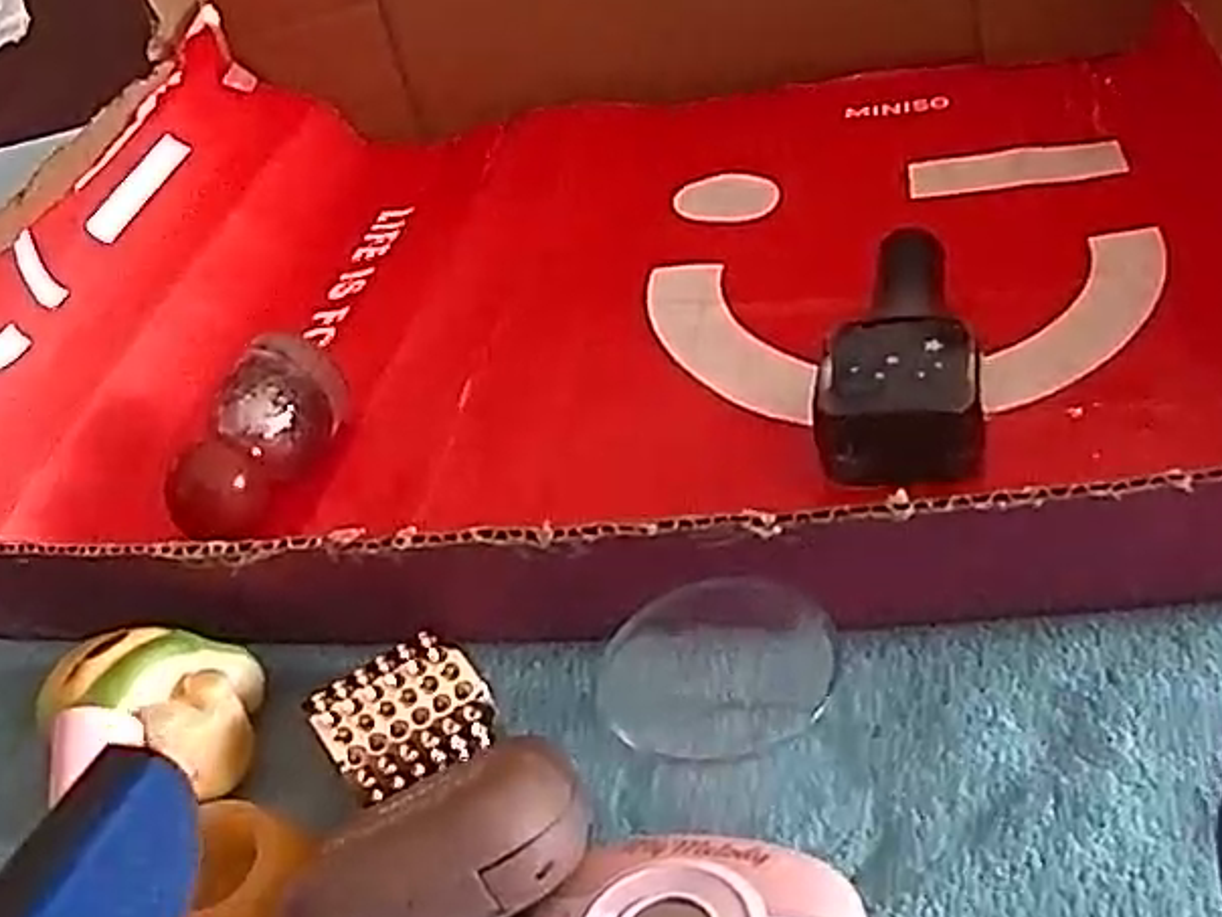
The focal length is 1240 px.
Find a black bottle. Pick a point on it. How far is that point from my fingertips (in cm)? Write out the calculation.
Where the fingertips would meet: at (714, 740), depth: about 12.9 cm
Black bottle: at (897, 385), depth: about 24.9 cm
Forward = object depth - fingertip depth = 24.9 - 12.9 = 12.0 cm
Right of the fingertips: about 3.8 cm
Down from the fingertips: about -3.9 cm
Total distance = sqrt(forward^2 + right^2 + down^2) = sqrt(12.0^2 + 3.8^2 + (-3.9)^2) = 13.2 cm
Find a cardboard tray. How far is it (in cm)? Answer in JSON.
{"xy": [559, 84], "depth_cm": 44.1}
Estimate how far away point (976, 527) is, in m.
0.192
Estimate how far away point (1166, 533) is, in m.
0.192
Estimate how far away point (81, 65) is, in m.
1.323
